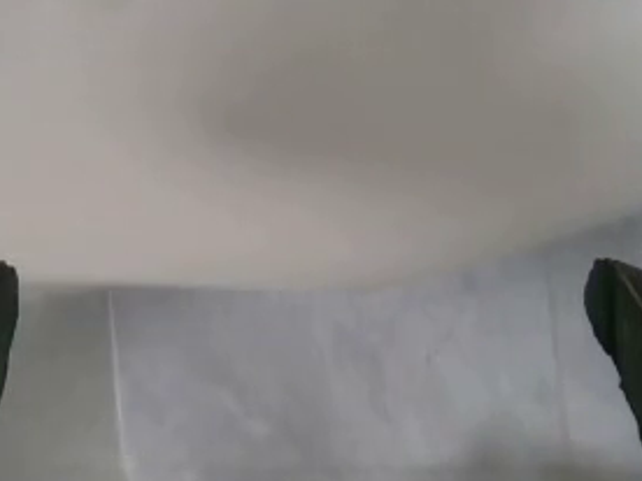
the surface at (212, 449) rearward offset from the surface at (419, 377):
146 millimetres
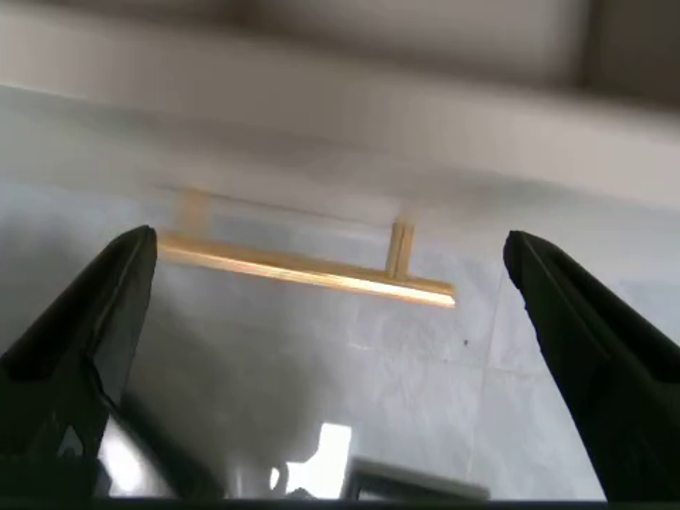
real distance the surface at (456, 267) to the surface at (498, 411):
209 millimetres
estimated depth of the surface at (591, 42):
291 millimetres
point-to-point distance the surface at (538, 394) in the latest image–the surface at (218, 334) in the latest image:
453 millimetres
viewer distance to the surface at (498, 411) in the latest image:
668 millimetres
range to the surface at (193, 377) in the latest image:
629 millimetres
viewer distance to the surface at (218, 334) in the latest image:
630 millimetres
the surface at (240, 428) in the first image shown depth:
896 millimetres
